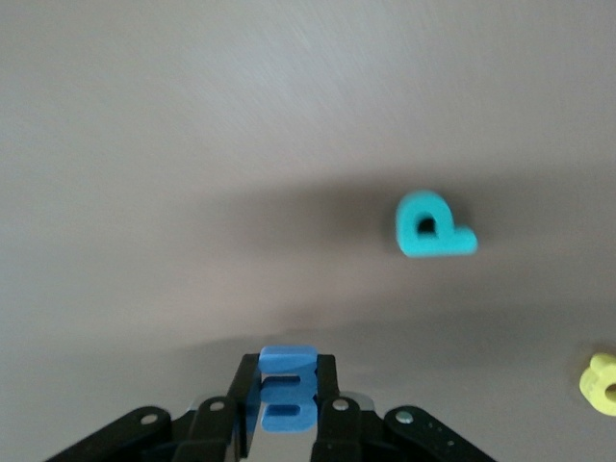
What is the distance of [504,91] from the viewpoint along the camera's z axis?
144 millimetres

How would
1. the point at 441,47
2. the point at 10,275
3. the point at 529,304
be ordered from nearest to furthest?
1. the point at 441,47
2. the point at 529,304
3. the point at 10,275

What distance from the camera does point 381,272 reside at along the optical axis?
168 millimetres

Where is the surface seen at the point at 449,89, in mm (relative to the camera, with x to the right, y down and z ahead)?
(54, -57, 145)

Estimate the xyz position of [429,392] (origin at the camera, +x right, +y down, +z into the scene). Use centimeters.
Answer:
(5.8, 7.7, 18.2)

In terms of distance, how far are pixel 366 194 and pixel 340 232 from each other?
0.065ft

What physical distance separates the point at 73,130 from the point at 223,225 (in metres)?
0.078

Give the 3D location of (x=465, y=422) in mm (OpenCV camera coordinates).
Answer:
(77, 93, 184)

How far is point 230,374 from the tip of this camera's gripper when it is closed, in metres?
0.041

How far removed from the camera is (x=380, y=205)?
0.160 metres

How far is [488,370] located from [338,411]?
9.8 centimetres

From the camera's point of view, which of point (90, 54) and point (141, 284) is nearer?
point (90, 54)

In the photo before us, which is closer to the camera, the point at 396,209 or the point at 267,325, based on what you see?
the point at 396,209

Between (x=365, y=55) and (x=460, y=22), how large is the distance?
0.037m

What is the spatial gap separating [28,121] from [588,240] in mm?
249

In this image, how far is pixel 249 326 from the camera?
181 mm

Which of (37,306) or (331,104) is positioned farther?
(37,306)

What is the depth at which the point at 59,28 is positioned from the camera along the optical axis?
15.3 centimetres

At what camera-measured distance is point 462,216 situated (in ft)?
0.518

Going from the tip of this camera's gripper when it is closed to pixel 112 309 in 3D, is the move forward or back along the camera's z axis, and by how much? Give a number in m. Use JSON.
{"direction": "forward", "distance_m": 0.022}

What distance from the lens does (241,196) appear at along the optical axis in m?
0.165

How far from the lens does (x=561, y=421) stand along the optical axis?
7.04 inches

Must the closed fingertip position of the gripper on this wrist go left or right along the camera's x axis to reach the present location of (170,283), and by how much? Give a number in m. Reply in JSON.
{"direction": "left", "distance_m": 0.057}

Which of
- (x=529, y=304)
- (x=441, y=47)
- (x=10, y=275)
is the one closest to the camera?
(x=441, y=47)

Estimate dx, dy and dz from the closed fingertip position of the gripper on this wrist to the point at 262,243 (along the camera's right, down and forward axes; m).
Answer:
(-0.012, -0.058, 0.005)

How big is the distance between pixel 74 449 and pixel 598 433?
0.220 m

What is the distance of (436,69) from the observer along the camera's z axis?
5.67 inches
